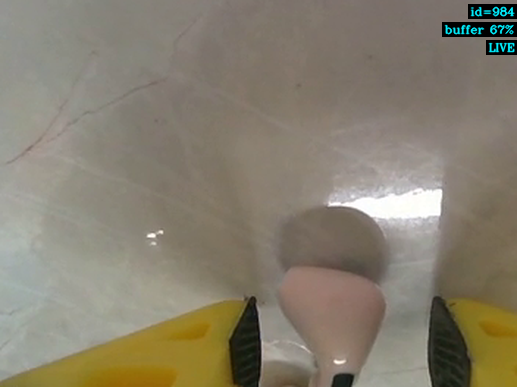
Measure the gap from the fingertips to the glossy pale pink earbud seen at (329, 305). 1 centimetre
